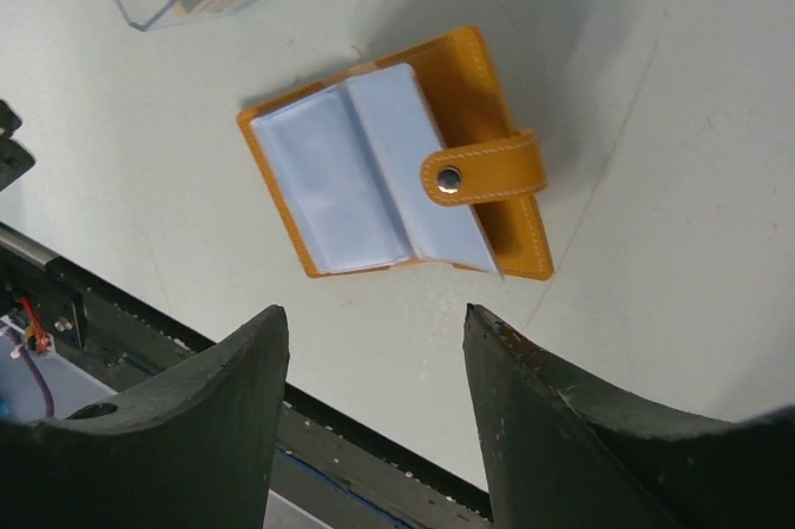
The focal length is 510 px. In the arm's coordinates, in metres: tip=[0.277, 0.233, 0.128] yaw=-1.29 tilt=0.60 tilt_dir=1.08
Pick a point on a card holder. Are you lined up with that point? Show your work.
Card holder: at (481, 174)
Where the gripper would land, going straight down: (461, 213)
Error right in the picture ≈ 0.013 m
Error up in the picture ≈ 0.026 m
Picture right, in the arm's axes = (cos(yaw), sin(yaw)) = (cos(-1.29), sin(-1.29)) = (0.277, -0.961)
Picture up, in the arm's axes = (-sin(yaw), cos(yaw)) = (0.961, 0.277)
Move = error right × picture right + error up × picture up = 0.013 × (0.277, -0.961) + 0.026 × (0.961, 0.277) = (0.029, -0.005) m
Goal = tip + move = (0.277, 0.233) + (0.029, -0.005) = (0.306, 0.228) m
Length of the move = √(0.029² + (-0.005)²) = 0.029 m
Lined up (within 0.02 m)? 0.029 ≥ 0.02, so no
